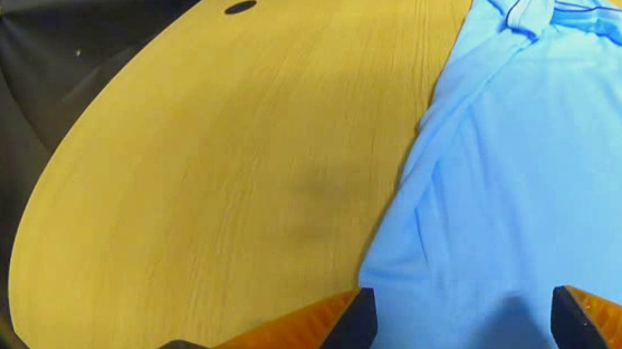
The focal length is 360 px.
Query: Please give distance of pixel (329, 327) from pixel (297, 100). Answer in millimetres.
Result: 226 mm
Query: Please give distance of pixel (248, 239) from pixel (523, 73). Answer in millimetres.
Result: 255 mm
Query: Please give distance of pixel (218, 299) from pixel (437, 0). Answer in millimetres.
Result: 431 mm
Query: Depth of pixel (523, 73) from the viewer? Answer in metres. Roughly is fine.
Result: 0.25 m
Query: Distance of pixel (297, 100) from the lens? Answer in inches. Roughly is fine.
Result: 12 in
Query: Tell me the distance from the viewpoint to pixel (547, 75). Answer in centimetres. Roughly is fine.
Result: 24 cm
